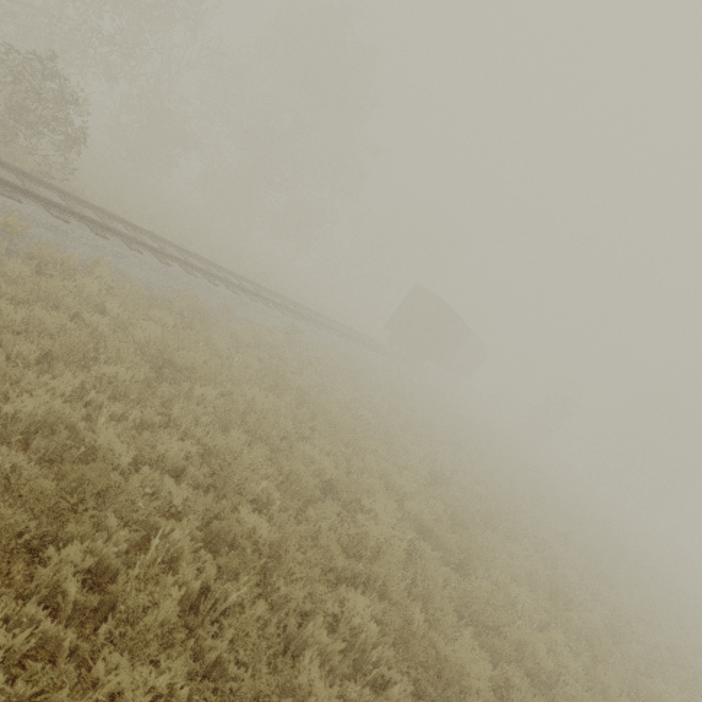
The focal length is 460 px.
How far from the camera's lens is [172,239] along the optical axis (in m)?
17.9

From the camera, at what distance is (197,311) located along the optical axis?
1119 centimetres

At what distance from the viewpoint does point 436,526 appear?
8.85 metres

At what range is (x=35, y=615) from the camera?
3300 mm

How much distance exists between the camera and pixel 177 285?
39.9 ft

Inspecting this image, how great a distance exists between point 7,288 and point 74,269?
2385 mm

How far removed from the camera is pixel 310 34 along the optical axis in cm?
3388

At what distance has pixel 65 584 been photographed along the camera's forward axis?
357cm

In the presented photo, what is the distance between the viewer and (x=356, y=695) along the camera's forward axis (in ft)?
15.2

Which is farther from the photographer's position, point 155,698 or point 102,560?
point 102,560

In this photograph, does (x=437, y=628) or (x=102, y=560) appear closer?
(x=102, y=560)

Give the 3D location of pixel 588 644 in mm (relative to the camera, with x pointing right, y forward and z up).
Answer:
(4562, 9009, -5654)

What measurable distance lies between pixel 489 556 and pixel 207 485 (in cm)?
690

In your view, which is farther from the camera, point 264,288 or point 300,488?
point 264,288

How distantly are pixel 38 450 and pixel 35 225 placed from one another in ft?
21.2

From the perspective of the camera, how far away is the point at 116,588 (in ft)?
12.1

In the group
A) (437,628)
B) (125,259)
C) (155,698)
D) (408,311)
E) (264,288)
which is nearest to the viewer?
(155,698)

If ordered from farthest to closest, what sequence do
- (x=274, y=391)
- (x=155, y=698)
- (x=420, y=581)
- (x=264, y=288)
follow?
(x=264, y=288)
(x=274, y=391)
(x=420, y=581)
(x=155, y=698)

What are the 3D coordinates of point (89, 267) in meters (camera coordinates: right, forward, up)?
(-5.41, 9.47, 1.73)
